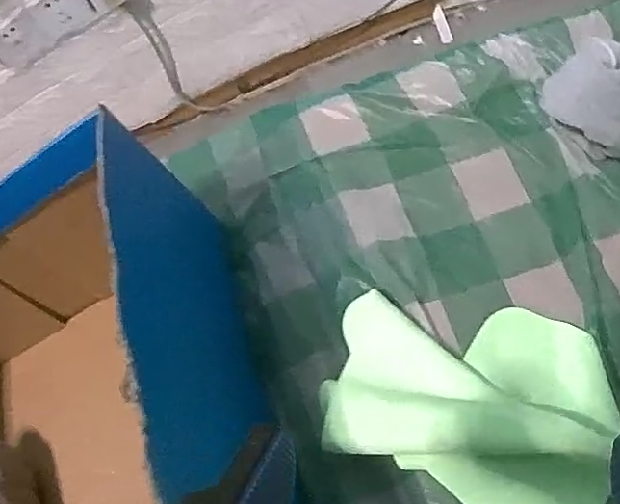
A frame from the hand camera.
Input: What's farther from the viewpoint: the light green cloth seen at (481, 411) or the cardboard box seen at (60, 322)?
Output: the cardboard box
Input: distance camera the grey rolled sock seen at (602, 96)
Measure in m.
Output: 0.232 m
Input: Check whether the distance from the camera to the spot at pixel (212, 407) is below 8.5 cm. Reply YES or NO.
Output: NO
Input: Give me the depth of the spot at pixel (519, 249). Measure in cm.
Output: 26.1 cm
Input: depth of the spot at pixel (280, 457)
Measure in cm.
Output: 10.5 cm
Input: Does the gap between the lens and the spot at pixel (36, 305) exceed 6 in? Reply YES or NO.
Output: YES
